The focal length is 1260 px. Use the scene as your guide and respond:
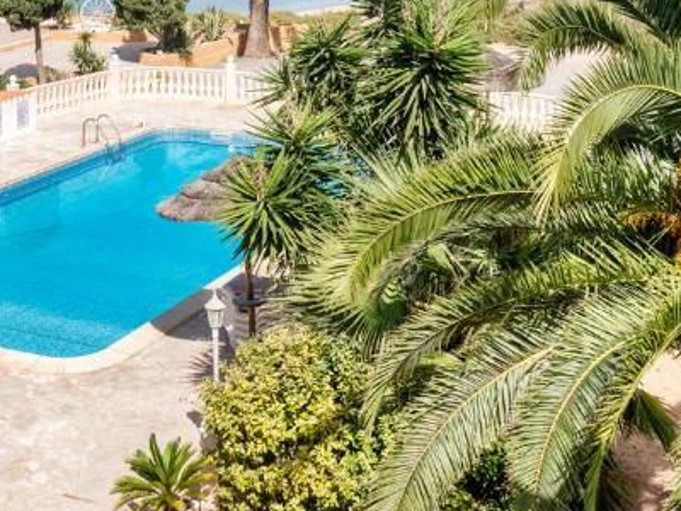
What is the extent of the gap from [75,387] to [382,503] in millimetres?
7436

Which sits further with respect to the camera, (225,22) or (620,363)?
(225,22)

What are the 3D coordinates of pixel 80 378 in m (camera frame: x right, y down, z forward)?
(-3.05, 1.44, 14.70)

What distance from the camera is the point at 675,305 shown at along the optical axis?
700cm

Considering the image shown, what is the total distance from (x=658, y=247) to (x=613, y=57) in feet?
4.76

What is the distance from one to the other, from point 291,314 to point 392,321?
2547 mm

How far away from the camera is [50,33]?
42.0 metres

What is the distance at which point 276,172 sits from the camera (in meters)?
13.2

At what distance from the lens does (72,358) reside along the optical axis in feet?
51.2

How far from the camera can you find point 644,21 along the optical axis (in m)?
8.42

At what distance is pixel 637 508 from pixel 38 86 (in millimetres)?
20925

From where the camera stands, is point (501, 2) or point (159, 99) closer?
point (501, 2)

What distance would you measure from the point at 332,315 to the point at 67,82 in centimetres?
2018

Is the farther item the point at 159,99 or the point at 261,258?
the point at 159,99

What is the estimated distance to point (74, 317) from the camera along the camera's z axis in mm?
18880

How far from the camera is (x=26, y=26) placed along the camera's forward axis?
36.0 metres

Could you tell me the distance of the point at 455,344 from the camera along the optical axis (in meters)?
9.76

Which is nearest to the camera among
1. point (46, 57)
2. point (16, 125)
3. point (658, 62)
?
point (658, 62)

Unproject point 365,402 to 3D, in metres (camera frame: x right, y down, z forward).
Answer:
(0.18, 1.10, 9.57)

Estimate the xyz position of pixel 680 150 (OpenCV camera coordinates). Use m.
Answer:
(2.25, -0.70, 8.52)

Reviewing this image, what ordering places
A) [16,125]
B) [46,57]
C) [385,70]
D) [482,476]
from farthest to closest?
[46,57] → [16,125] → [385,70] → [482,476]

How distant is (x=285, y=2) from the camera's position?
68.1 meters

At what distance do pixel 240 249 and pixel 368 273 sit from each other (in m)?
6.13
